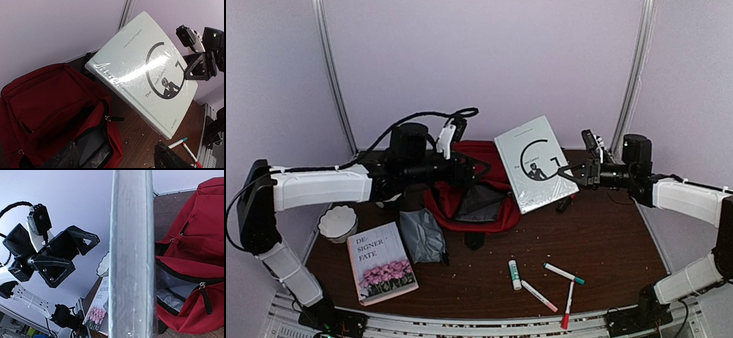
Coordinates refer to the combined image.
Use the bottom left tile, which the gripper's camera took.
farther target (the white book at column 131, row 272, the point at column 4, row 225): point at column 4, row 225
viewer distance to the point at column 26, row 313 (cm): 84.1
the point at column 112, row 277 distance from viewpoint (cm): 6.3
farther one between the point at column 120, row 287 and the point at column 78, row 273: point at column 78, row 273
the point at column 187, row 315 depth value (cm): 27.8
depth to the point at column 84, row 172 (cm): 77.8
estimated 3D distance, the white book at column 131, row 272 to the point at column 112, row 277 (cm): 0.8
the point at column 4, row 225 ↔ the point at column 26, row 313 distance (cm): 50.0
